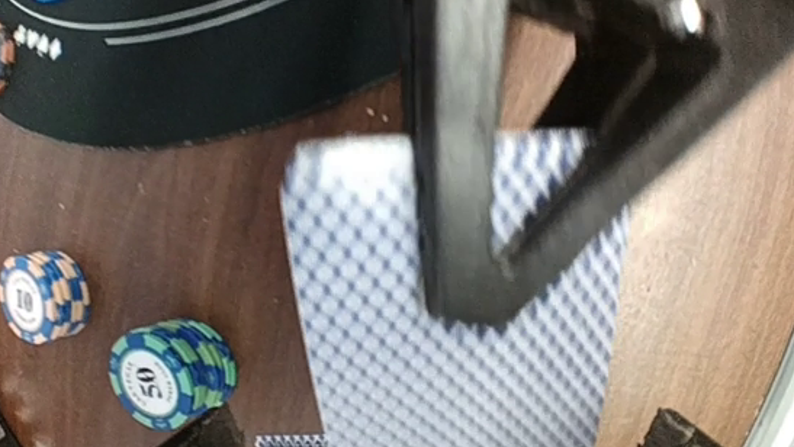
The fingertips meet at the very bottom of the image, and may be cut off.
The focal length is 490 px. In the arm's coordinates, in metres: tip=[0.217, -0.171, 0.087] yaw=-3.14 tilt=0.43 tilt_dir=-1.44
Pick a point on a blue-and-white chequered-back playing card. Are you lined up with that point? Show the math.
Blue-and-white chequered-back playing card: pixel (440, 409)
Spot straight below the gripper: (441, 441)
Error right in the image ≈ 0.000 m
Error up in the image ≈ 0.009 m
Image right, in the arm's axes = (cos(yaw), sin(yaw)) = (cos(-3.14), sin(-3.14)) = (-1.000, -0.002)
Image up, in the arm's axes = (-sin(yaw), cos(yaw)) = (0.002, -1.000)
Move = error right × image right + error up × image up = 0.000 × (-1.000, -0.002) + 0.009 × (0.002, -1.000) = (0.000, -0.009) m
New position = tip + move = (0.217, -0.171) + (0.000, -0.009) = (0.217, -0.180) m
Length of the move = √(0.000² + (-0.009)²) = 0.009 m
Lined up (within 0.02 m)? 0.009 < 0.02, so yes
